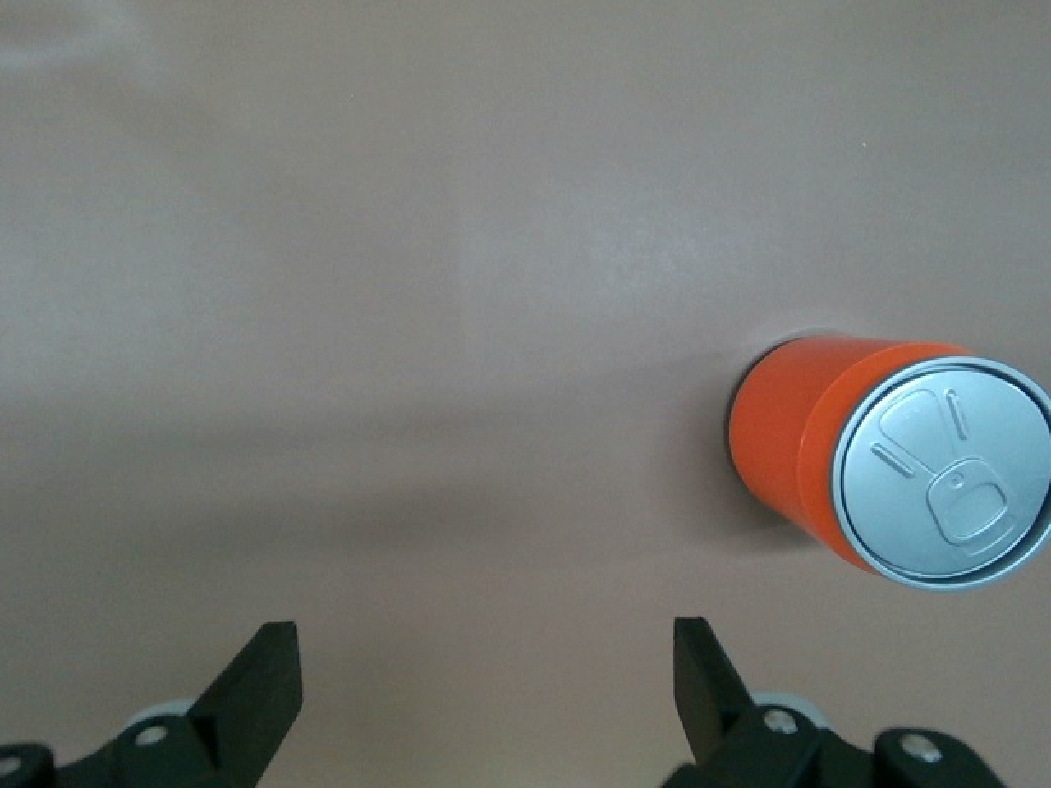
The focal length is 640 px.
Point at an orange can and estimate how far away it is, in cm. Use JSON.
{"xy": [904, 450], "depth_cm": 43.2}
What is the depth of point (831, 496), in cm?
43.7
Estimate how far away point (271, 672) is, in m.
0.134
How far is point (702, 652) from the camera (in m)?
0.130
